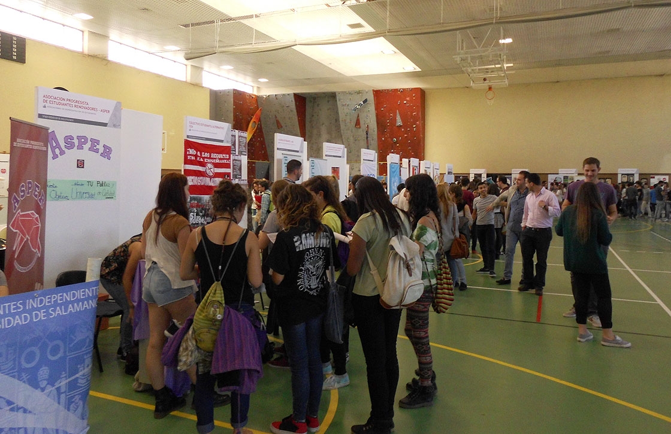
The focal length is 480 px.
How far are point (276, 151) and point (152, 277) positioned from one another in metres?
3.78

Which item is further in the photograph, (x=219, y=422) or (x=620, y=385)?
(x=620, y=385)

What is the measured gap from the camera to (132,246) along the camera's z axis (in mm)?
3273

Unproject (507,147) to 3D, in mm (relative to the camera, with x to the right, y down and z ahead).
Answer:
(6863, -2769, 19062)

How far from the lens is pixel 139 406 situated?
306cm

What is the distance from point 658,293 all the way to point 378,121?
13.7m

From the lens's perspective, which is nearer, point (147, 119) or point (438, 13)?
point (147, 119)

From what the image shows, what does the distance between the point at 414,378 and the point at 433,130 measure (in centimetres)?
1768

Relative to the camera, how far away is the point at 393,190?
1063 centimetres

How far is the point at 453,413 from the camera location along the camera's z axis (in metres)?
2.99

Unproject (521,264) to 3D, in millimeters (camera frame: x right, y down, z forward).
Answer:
(3323, 856, 8547)

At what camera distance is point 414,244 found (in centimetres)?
257

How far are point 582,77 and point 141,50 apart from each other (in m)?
15.2

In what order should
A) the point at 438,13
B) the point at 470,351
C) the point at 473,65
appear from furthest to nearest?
the point at 473,65 > the point at 438,13 > the point at 470,351

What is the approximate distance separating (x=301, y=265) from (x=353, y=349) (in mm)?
1921

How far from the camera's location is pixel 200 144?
461 centimetres

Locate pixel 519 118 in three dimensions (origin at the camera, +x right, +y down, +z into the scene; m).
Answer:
(7.20, -3.85, 18.77)

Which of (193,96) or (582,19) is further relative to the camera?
(193,96)

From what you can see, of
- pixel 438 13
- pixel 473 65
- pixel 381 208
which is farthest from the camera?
pixel 473 65

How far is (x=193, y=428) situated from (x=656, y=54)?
16.0 m

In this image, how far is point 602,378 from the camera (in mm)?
3523

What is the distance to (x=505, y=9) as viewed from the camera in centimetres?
1008

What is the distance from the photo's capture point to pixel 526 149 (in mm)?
18859
